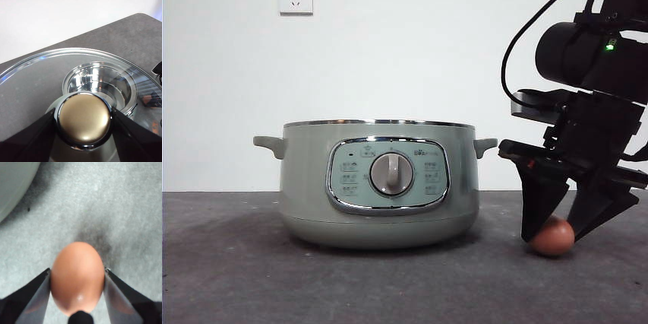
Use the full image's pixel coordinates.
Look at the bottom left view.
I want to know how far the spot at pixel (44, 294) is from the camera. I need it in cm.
about 10.3cm

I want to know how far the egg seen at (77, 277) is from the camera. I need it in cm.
about 10.2cm

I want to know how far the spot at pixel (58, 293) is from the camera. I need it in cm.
about 10.6cm

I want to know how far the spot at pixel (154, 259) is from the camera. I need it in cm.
about 13.5cm

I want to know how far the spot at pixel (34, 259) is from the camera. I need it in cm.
about 15.1cm

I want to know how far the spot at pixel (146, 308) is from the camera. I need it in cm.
about 6.7cm

